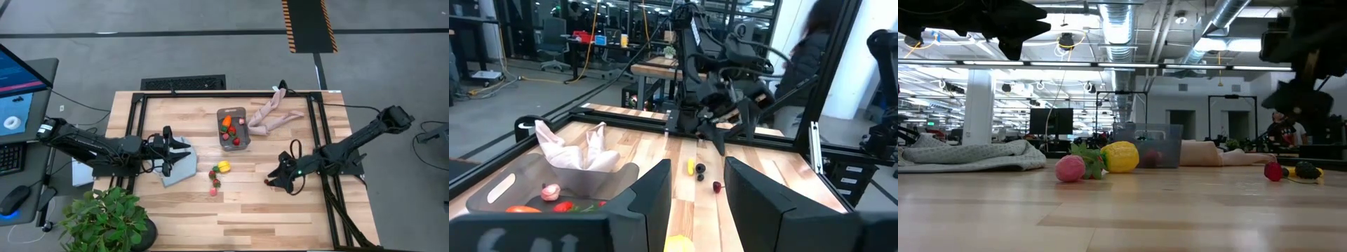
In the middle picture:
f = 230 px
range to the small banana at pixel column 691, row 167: 545 mm
